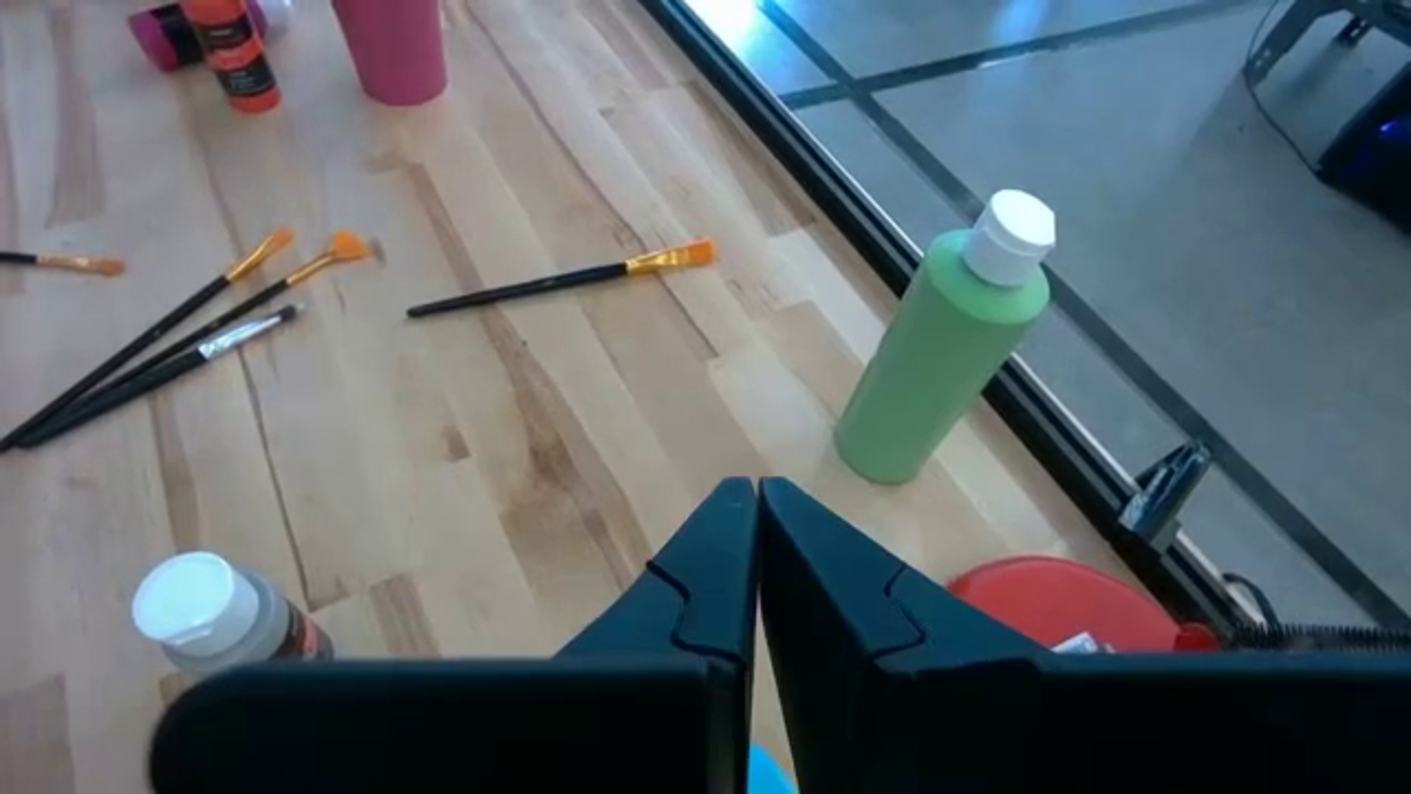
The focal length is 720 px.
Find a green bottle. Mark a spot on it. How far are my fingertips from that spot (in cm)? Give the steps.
Where the fingertips would meet: pixel (771, 514), depth ≈ 10.9 cm
Green bottle: pixel (935, 351), depth ≈ 29.1 cm
Forward = object depth - fingertip depth = 29.1 - 10.9 = 18.2 cm
Right of the fingertips ≈ 8.4 cm
Down from the fingertips ≈ -3.5 cm
Total distance = √(forward² + right² + down²) = √(18.2² + 8.4² + (-3.5)²) = 20.3 cm
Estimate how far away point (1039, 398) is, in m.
0.401
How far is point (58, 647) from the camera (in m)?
0.288
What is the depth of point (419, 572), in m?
0.322
